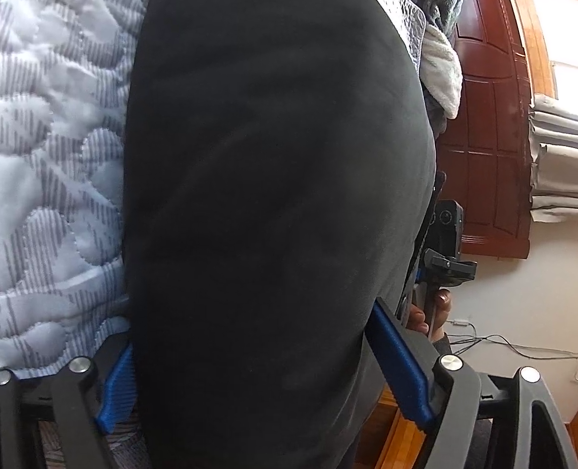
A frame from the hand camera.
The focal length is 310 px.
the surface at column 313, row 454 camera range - 10 centimeters.
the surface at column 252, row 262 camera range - 8 centimeters.
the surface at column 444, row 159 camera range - 118 centimeters.
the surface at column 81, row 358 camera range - 7 centimeters.
